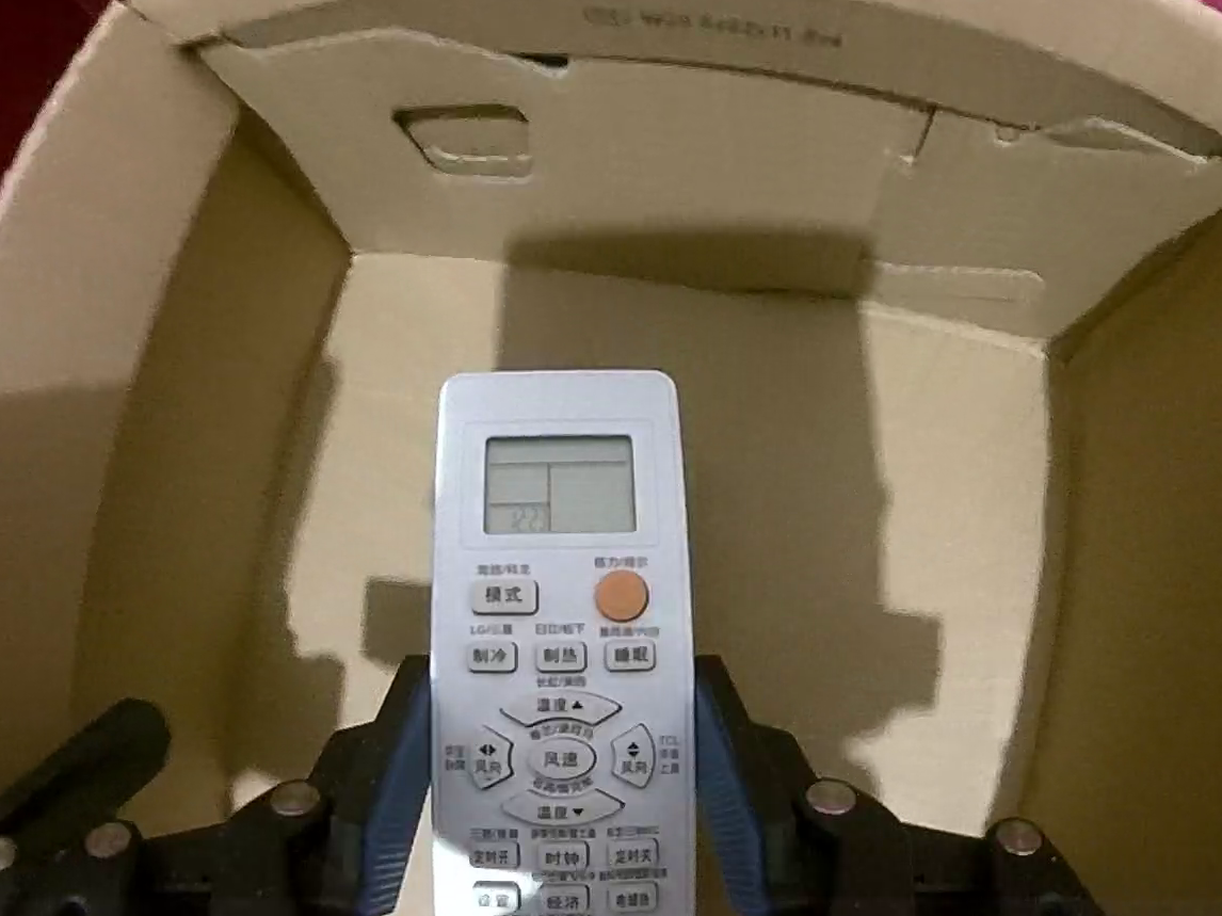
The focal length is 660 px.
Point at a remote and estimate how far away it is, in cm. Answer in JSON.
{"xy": [561, 520], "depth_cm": 11.9}
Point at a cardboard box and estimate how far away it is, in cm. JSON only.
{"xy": [1029, 304], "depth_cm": 12.5}
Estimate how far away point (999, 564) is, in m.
0.135
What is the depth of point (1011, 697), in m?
0.128
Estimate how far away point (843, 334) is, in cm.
15.1
